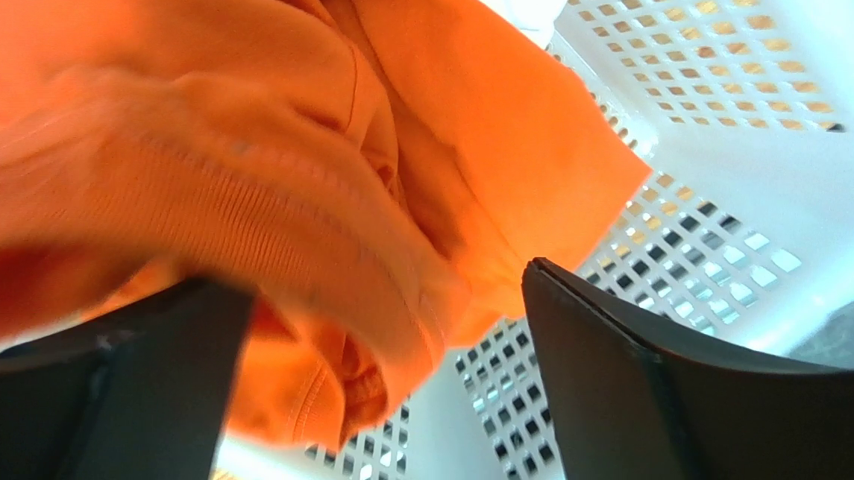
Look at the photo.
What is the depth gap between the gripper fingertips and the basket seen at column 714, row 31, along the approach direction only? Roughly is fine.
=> about 3 in
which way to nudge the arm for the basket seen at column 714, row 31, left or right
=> right
